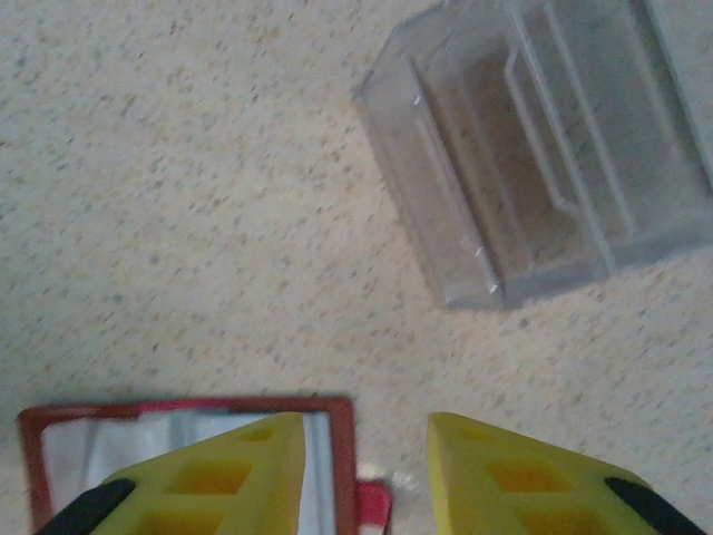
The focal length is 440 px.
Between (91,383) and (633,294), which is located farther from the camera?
(91,383)

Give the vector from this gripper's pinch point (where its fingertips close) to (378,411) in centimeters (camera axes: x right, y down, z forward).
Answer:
(0.8, 3.0, 10.9)

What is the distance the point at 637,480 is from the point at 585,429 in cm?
15.1

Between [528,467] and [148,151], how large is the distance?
199 mm

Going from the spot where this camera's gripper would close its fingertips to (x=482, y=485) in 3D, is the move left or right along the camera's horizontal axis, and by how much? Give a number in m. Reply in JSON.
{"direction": "right", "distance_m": 0.017}

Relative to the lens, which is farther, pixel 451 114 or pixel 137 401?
pixel 137 401

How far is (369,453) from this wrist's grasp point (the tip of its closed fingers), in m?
0.122

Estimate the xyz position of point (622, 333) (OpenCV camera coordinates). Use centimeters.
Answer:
(11.6, 2.7, 19.0)

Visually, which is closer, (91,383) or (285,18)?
(285,18)

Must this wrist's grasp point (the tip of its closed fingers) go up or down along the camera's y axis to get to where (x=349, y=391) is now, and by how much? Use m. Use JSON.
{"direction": "down", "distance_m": 0.021}

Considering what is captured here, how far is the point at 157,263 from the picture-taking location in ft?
0.669

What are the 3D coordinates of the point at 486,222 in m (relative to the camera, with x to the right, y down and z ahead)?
(0.056, -0.022, 0.191)

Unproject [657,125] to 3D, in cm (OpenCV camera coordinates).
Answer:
(12.6, -6.2, 18.1)

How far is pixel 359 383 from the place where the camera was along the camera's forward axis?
0.201m

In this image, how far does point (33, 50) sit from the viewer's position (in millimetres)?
200

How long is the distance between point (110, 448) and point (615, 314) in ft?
0.786

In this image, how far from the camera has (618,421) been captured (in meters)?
0.194

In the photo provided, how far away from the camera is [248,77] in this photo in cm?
19.3

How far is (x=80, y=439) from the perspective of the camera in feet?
0.678

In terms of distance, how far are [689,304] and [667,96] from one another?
8.9cm

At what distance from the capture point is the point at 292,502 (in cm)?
8.4

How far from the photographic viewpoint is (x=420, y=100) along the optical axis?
18.8cm

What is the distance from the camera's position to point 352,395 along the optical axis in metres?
0.202

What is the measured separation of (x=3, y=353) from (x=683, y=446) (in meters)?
0.324

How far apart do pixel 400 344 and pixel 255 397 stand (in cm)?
7.3
